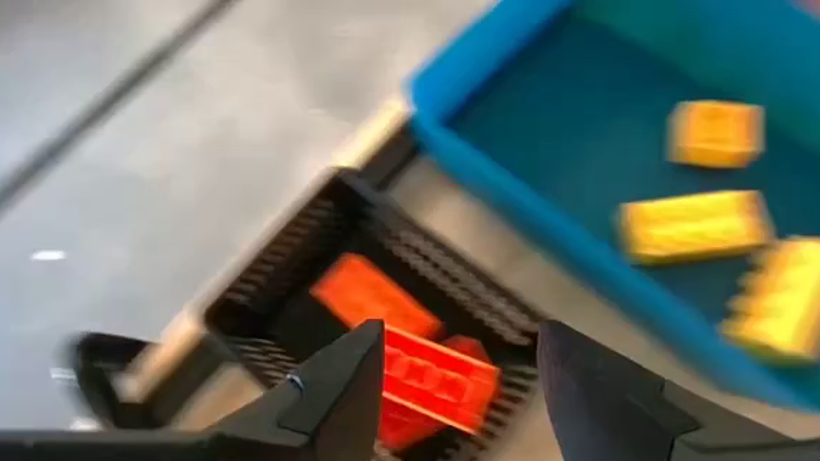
Q: In a per-half count of items, which half's total, left or right, does the blue bin seen at (x=546, y=95) add to?
(A) left (B) right
A: B
Q: Suppose the image is mirrored so that its left and right trade places. Is the blue bin seen at (x=546, y=95) then on the right or left side?
(A) right (B) left
A: B
